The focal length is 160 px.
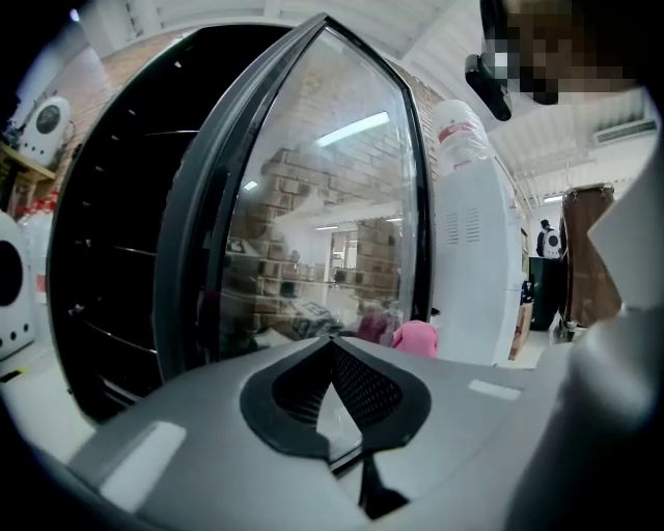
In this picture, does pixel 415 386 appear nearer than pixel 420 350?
Yes

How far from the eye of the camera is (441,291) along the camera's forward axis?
20.41 inches

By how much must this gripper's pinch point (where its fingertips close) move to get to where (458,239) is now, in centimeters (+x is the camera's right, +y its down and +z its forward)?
(44.9, -13.7, 36.3)

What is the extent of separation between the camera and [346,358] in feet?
0.284

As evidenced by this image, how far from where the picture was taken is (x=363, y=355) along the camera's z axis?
0.258ft

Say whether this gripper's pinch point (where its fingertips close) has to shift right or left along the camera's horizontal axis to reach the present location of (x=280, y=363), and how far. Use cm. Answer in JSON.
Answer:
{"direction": "left", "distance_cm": 3.3}

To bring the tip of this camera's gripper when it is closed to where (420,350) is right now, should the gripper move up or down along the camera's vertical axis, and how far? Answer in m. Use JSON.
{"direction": "down", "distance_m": 0.073}

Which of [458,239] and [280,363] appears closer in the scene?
[280,363]

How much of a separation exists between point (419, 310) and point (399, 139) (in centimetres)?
39.1

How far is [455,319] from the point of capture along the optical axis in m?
0.447

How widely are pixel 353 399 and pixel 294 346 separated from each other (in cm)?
4.8

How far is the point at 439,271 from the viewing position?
0.537 metres

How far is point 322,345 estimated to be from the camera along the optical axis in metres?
0.095

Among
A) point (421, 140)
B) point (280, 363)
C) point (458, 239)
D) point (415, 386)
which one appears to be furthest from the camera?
point (458, 239)

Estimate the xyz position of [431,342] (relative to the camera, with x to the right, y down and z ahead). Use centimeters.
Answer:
(14.3, 11.6, 18.8)

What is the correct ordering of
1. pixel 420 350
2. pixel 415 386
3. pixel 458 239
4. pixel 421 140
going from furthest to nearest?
pixel 458 239 > pixel 421 140 > pixel 420 350 > pixel 415 386

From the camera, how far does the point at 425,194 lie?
289mm

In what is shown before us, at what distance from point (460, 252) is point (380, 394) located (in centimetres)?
60.3

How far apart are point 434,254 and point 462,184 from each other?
1.427ft

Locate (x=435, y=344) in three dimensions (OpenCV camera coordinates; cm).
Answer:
(15.2, 12.1, 18.9)

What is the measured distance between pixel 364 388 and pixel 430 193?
1.180 ft

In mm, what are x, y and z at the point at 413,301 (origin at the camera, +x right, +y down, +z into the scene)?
(163, 78, 286)

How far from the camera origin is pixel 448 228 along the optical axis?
0.510 metres

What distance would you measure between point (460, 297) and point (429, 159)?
0.450 metres

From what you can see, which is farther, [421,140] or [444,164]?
[444,164]

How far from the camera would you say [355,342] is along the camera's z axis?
96mm

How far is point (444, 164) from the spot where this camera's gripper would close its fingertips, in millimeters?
828
